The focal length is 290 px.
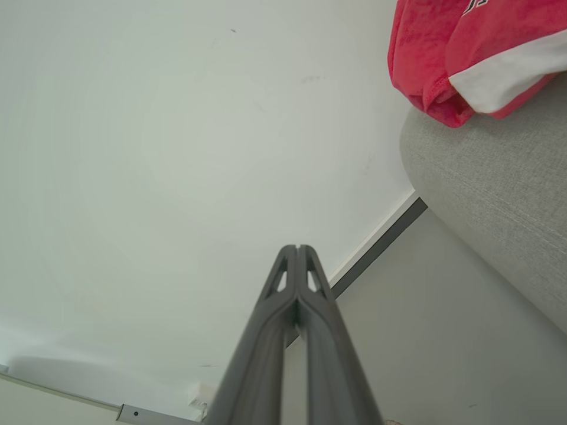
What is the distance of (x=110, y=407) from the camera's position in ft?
2.67

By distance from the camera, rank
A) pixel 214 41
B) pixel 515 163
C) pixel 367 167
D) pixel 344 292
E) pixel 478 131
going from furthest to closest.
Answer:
pixel 344 292, pixel 367 167, pixel 214 41, pixel 478 131, pixel 515 163

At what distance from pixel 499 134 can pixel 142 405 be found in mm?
1344

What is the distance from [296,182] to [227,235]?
22.4cm

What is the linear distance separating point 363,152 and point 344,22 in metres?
0.25

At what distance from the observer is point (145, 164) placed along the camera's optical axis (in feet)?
2.13

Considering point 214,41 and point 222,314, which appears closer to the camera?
point 214,41

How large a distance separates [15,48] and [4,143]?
19.5cm

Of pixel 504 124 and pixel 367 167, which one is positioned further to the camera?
pixel 367 167

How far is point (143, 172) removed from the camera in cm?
65.8

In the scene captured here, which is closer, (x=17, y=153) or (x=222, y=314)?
(x=17, y=153)

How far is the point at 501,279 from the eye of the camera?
48.6cm

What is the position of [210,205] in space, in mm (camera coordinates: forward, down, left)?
(700, -15, 175)

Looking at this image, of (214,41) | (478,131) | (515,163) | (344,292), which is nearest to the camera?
(515,163)

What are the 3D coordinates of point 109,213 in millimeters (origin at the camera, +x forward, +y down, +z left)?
(697, 5, 412)

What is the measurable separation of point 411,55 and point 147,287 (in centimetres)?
80.7

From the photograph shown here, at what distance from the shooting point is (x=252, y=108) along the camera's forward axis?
0.61 m

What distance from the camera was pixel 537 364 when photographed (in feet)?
1.22

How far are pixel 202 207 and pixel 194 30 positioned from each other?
355 millimetres

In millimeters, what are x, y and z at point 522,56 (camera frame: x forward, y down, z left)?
(169, -97, -146)

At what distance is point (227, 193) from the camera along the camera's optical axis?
0.69 m

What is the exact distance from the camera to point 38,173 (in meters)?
0.65

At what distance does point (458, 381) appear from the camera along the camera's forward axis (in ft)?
1.48
